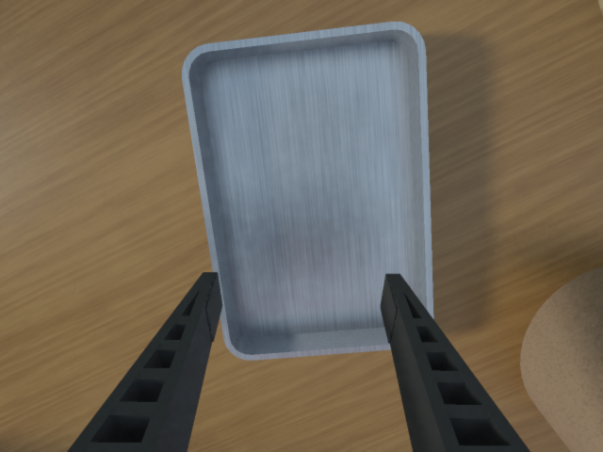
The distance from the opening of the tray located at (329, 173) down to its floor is 2.0 centimeters.
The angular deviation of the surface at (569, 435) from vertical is 2 degrees.
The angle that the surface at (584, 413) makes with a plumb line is 1 degree.
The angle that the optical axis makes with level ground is 78 degrees.
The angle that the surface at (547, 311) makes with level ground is 87 degrees.
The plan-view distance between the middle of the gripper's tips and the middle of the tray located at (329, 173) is 2.2 centimeters.
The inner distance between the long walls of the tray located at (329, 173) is 11.0 centimeters.
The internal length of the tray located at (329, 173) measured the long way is 16.1 centimeters.
